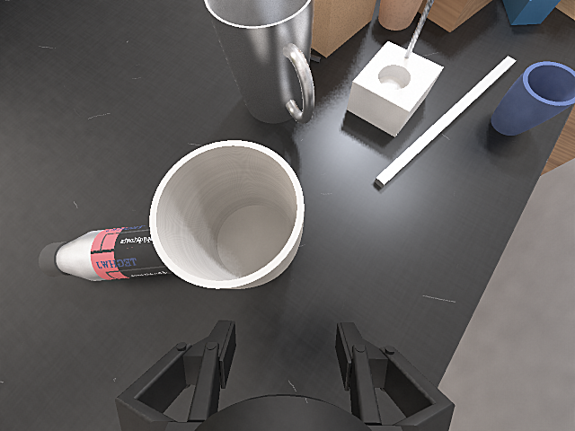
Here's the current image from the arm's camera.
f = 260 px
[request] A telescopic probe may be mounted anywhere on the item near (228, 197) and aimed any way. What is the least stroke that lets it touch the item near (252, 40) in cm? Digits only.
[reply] 6.6
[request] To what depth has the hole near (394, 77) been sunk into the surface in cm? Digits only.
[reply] 1.4
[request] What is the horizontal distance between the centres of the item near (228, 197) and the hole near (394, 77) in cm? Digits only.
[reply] 20.3
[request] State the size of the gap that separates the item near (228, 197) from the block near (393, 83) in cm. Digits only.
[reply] 13.1
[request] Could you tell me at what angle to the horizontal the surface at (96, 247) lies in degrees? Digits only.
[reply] 4
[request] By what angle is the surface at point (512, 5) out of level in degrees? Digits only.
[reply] 90
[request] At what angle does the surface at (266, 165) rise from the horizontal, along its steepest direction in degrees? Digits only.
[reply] 89
